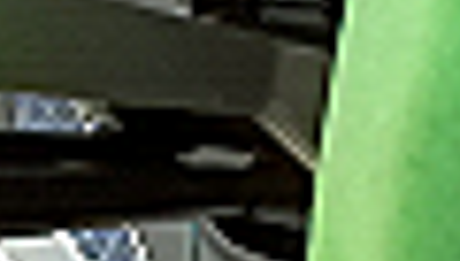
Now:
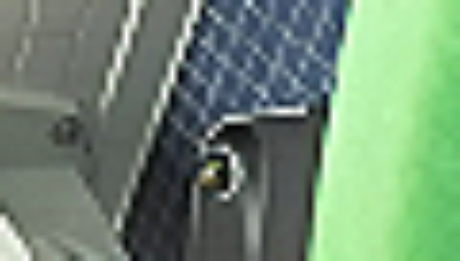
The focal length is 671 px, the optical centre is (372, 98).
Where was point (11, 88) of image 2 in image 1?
out of view
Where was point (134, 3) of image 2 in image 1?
out of view
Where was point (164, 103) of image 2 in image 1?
out of view
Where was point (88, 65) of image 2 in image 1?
out of view
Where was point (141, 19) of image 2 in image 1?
out of view
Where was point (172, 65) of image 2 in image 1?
out of view
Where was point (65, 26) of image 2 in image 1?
out of view
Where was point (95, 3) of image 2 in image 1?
out of view
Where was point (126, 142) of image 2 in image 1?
out of view
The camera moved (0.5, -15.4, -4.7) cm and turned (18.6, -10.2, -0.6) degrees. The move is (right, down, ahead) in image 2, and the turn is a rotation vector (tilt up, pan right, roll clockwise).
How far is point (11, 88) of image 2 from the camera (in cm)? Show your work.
Match in image 1: out of view, so can't triangulate
Estimated depth ≈ 100.0 cm
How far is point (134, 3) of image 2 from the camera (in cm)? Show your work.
Match in image 1: out of view, so can't triangulate
Estimated depth ≈ 106.7 cm
